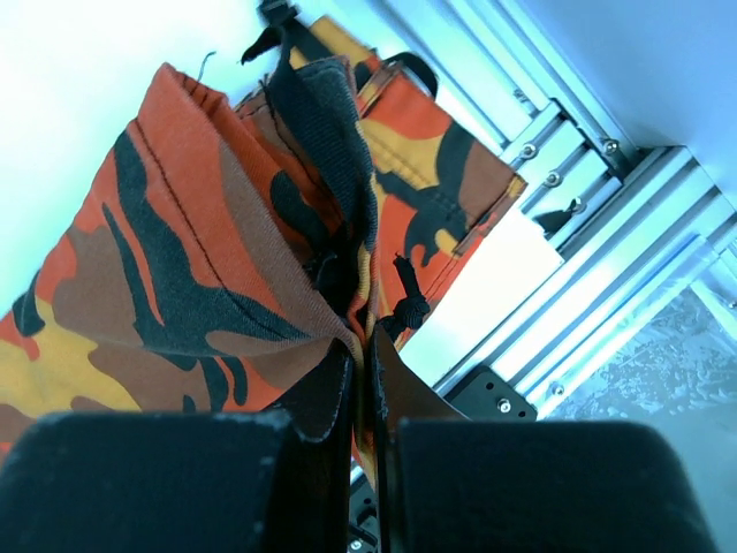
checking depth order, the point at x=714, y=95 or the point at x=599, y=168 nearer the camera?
the point at x=714, y=95
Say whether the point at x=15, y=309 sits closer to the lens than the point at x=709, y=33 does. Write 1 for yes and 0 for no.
0
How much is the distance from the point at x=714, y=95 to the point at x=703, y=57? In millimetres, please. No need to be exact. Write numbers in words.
twenty-nine millimetres
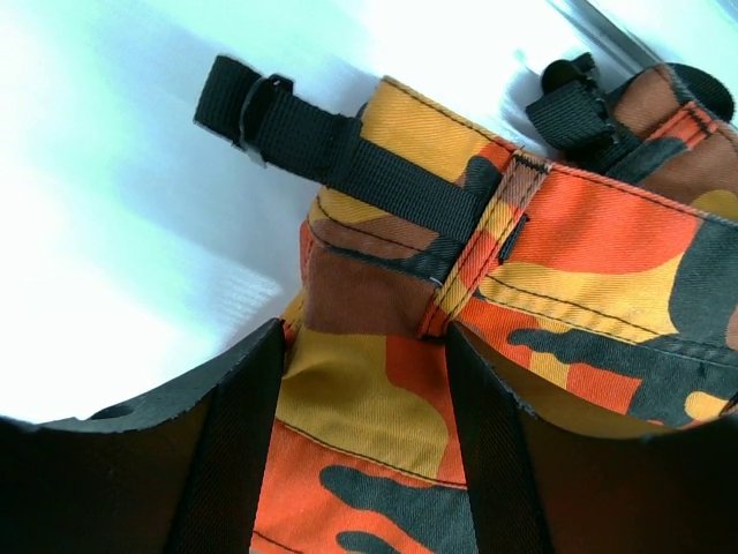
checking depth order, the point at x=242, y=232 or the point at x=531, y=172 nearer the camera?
the point at x=531, y=172
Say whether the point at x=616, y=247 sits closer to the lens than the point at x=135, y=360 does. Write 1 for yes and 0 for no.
1
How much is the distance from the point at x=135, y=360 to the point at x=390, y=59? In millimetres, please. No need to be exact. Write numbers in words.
one hundred thirty-eight millimetres
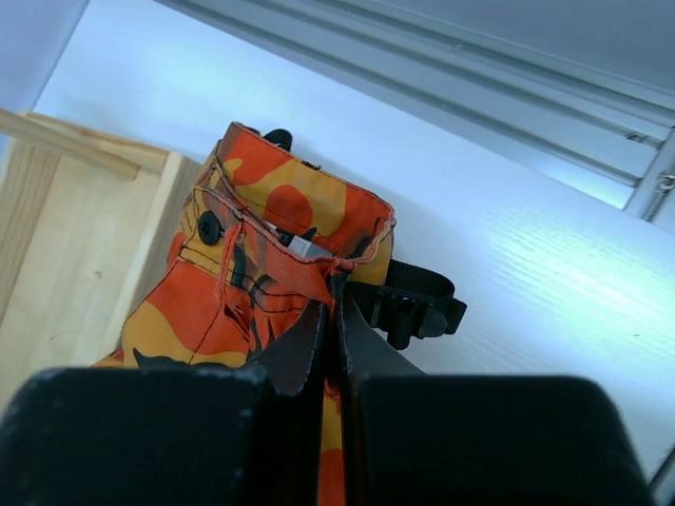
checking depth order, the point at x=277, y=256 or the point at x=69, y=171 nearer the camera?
the point at x=277, y=256
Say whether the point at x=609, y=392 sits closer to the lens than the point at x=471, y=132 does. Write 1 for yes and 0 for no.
1
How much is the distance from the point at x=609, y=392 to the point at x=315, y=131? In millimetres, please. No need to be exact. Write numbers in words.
two hundred ninety-four millimetres
